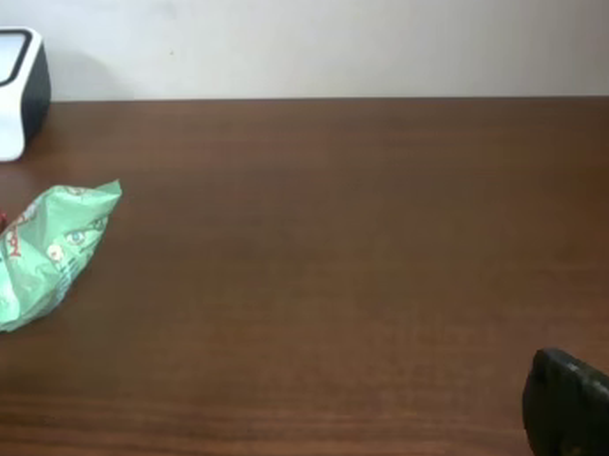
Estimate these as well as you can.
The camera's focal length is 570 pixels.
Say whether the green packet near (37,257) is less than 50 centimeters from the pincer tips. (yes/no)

yes

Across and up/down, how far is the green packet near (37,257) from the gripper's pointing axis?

11.4 centimeters left and 10.6 centimeters down

